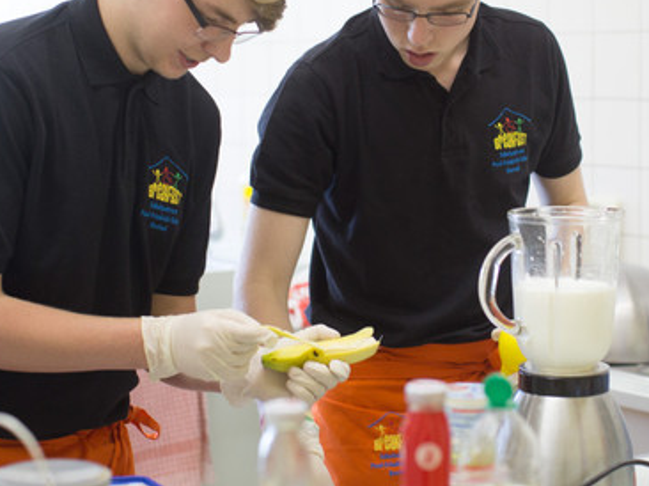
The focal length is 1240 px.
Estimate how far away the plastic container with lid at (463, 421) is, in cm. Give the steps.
Opposite edges: (453, 383), (453, 467)
True span ≈ 9.1 cm
Span in pixels = 467 − 383 = 84 px
Depth = focal length × true span ÷ span in pixels = 1240 × 9.1 ÷ 84 = 134.3 cm
